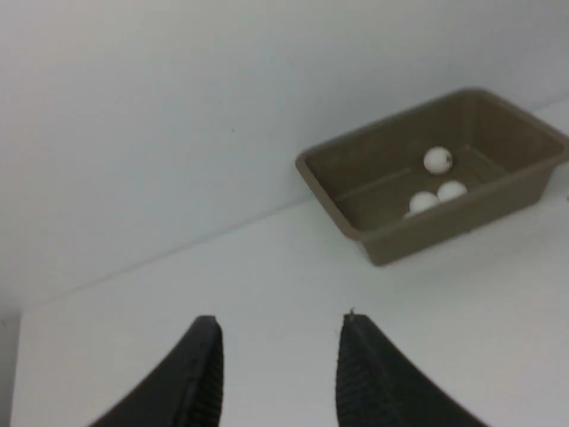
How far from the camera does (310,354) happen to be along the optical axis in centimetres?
61.0

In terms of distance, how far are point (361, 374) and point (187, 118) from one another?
62.3 cm

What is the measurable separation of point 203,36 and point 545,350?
508 millimetres

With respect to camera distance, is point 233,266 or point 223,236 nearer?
point 233,266

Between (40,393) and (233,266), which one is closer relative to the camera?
(40,393)

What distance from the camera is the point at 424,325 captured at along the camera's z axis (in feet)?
1.998

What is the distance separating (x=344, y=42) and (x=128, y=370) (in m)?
0.495

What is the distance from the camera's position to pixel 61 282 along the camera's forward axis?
76.0cm

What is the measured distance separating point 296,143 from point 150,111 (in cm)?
21.1

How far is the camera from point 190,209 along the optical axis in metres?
0.765

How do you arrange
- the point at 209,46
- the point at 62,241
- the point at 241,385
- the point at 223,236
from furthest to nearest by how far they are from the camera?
the point at 223,236 > the point at 62,241 > the point at 209,46 > the point at 241,385

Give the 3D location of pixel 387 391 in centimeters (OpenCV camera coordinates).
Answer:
(1.6, 2.8, 8.4)

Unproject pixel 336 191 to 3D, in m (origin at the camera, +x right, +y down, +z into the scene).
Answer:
(0.078, -0.033, 0.803)

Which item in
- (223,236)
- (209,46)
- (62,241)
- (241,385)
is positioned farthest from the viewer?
(223,236)

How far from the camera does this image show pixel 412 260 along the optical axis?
2.267 feet

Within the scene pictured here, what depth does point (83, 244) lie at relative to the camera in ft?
2.417

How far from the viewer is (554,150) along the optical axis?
0.686m

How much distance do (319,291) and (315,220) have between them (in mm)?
142

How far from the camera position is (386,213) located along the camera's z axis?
77.0 centimetres

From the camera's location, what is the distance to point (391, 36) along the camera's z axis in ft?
2.362

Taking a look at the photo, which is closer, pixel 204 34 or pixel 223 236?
pixel 204 34

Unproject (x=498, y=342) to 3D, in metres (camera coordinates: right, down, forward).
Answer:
(0.226, 0.136, 0.573)

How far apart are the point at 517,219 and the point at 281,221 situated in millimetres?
322
